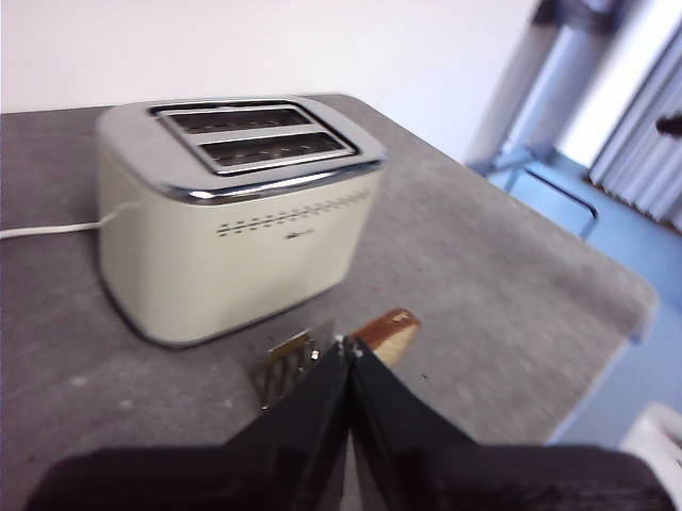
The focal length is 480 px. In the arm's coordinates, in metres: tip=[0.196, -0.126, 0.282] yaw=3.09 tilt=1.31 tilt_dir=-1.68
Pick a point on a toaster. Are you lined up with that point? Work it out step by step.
Toaster: pixel (236, 201)
Where the gripper would land, going straight down: below the image
Error right in the image ≈ -0.065 m
Error up in the image ≈ 0.224 m
Image right, in the arm's axes = (cos(yaw), sin(yaw)) = (cos(3.09), sin(3.09)) = (-0.999, 0.052)
Image up, in the arm's axes = (-sin(yaw), cos(yaw)) = (-0.052, -0.999)
Move = error right × image right + error up × image up = -0.065 × (-0.999, 0.052) + 0.224 × (-0.052, -0.999) = (0.053, -0.227) m
Goal = tip + move = (0.196, -0.126) + (0.053, -0.227) = (0.249, -0.353) m
Distance to move = √(0.053² + (-0.227)²) = 0.233 m
Lined up (within 0.02 m)? 0.233 ≥ 0.02, so no
